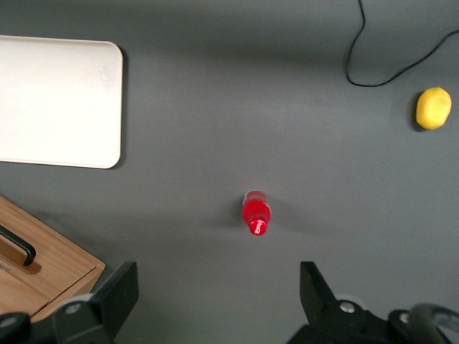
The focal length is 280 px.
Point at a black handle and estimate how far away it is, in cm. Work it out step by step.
Pixel: (19, 245)
Edge pixels: (8, 229), (32, 261)
Apparent size = sqrt((32 - 8)**2 + (261 - 229)**2) = 40 px
Real size ~ 7.5 cm
Depth = focal length * real size / apparent size = 280 * 7.5 / 40 = 52.5 cm
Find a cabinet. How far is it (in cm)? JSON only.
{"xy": [51, 261], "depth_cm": 54.1}
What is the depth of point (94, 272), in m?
0.59
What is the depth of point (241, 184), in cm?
60.3
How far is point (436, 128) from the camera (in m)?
0.57
